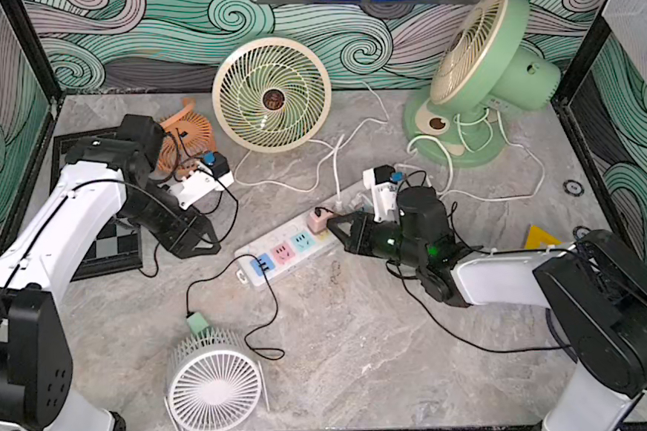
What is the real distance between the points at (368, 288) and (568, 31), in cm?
70.6
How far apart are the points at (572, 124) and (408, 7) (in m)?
0.491
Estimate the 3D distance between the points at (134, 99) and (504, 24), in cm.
79.6
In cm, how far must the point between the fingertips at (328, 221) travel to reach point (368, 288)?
13.7
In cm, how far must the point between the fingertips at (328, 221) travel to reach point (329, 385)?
25.5
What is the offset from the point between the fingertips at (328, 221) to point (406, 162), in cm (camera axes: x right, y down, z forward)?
17.6, -9.2, 18.4
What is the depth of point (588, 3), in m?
1.095
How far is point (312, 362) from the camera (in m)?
0.853
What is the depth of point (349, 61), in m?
1.226
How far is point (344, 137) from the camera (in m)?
1.140
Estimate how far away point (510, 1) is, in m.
0.912
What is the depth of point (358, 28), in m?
1.159
